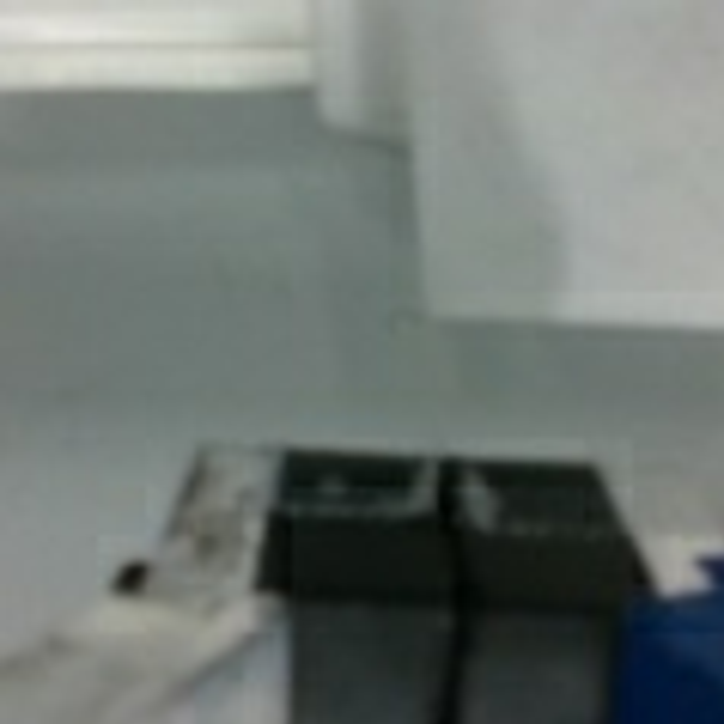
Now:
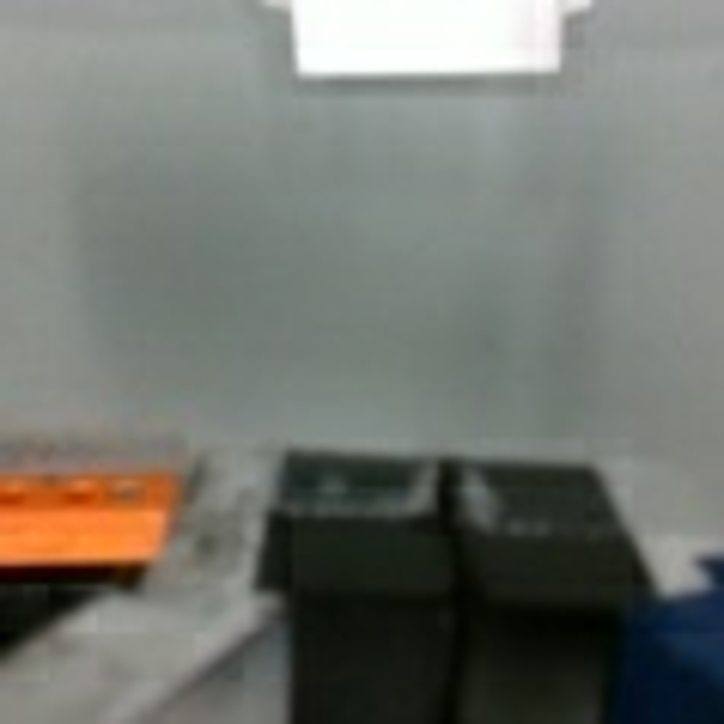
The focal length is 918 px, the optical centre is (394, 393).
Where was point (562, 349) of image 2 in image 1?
out of view
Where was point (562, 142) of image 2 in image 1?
out of view
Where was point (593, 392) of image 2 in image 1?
out of view
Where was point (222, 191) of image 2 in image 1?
[245, 432]
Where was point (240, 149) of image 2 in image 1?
[277, 364]
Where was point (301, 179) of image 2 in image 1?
[393, 409]
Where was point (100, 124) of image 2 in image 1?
[4, 332]
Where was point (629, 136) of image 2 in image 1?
out of view
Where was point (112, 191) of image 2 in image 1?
[39, 440]
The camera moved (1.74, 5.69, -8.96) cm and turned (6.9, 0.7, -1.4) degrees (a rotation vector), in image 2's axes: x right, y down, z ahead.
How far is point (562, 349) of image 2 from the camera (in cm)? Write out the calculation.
Match in image 1: out of view, so can't triangulate
Depth by eye ≈ 20.3 cm
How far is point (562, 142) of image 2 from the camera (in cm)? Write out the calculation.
Match in image 1: out of view, so can't triangulate
Depth by eye ≈ 18.4 cm
